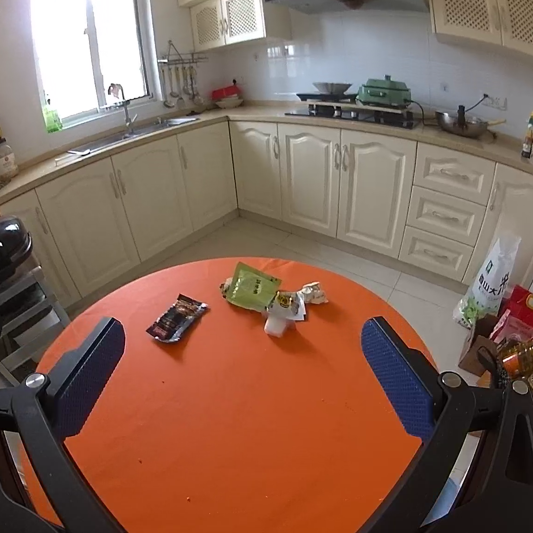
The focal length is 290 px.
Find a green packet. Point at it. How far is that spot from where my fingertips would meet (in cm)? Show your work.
Where the fingertips would meet: at (241, 315), depth ≈ 12.9 cm
Green packet: at (253, 290), depth ≈ 44.8 cm
Forward = object depth - fingertip depth = 44.8 - 12.9 = 31.9 cm
Right of the fingertips ≈ 2.1 cm
Down from the fingertips ≈ 4.9 cm
Straight-line distance = sqrt(forward^2 + right^2 + down^2) = sqrt(31.9^2 + 2.1^2 + 4.9^2) = 32.3 cm
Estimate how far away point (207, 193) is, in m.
1.97
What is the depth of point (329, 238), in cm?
178.8
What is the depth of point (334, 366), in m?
0.33
